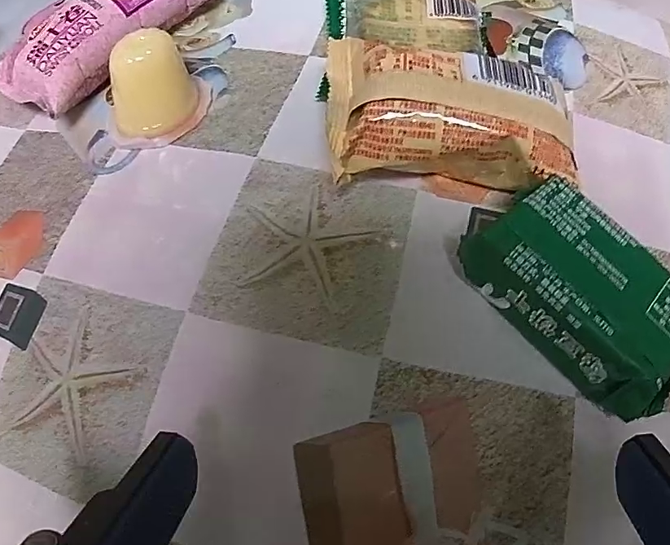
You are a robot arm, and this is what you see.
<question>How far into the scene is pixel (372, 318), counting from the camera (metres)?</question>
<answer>0.149 metres</answer>
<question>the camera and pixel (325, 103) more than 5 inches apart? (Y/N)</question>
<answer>Y</answer>
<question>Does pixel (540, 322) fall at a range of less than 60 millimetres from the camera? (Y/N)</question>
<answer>N</answer>
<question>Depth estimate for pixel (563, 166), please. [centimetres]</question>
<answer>15.2 centimetres</answer>
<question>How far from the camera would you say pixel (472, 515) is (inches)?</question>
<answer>4.7 inches</answer>
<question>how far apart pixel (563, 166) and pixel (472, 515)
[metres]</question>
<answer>0.114 metres</answer>
